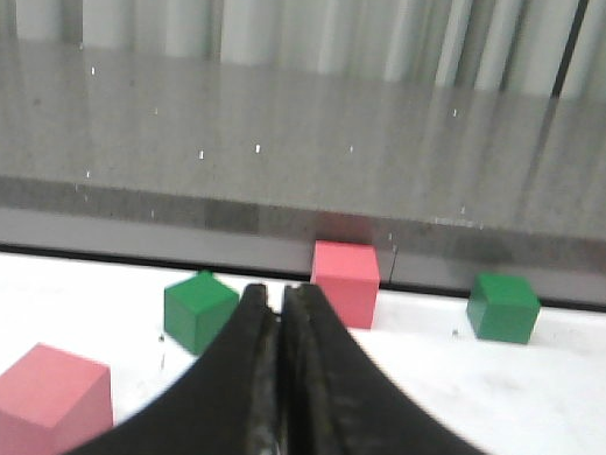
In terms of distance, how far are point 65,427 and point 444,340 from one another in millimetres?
347

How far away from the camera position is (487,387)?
1.680ft

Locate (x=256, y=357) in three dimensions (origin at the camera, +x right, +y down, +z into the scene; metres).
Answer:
(-0.007, 0.020, 0.090)

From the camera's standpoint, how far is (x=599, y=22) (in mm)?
1073

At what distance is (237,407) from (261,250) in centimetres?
53.0

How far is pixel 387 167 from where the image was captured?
69.1cm

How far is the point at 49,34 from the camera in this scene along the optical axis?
1122 mm

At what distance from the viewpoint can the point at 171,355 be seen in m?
0.500

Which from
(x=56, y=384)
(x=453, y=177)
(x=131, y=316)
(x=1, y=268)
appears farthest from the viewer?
(x=453, y=177)

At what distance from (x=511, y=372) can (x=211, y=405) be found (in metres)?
0.513

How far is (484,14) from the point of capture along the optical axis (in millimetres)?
1088

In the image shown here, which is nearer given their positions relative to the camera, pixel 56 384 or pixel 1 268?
pixel 56 384

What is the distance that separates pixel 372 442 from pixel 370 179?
0.594m

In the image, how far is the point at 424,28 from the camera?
1116 millimetres

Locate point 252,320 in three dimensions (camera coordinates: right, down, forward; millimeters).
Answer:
(-9, 17, 106)

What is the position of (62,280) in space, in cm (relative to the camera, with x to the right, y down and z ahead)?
(-24.1, 5.3, 57.4)

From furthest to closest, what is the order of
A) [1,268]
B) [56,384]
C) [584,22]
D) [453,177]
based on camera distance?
[584,22] > [453,177] > [1,268] > [56,384]

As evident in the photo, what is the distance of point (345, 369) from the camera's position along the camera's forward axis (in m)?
0.087

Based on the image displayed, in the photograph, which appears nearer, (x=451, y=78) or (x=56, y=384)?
(x=56, y=384)

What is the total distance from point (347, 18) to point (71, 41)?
1.840 feet

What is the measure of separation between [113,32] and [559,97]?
2.922 feet

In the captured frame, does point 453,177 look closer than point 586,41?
Yes

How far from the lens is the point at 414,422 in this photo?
2.85 inches
